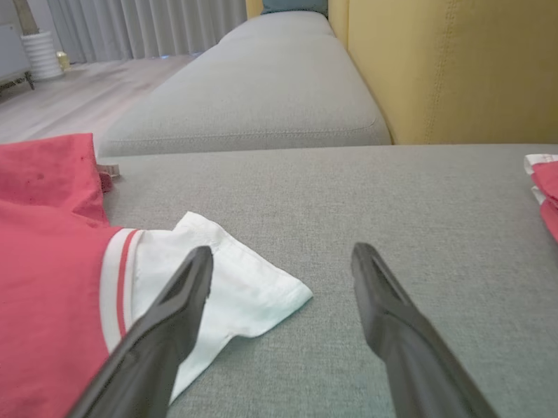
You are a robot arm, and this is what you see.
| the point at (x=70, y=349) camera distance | 6.3 in |
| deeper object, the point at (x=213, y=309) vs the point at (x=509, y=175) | the point at (x=509, y=175) |
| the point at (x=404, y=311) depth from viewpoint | 3.2 in |
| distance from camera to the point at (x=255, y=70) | 33.6 in |
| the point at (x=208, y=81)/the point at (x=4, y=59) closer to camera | the point at (x=208, y=81) |
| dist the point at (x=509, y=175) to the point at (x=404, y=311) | 12.8 in |
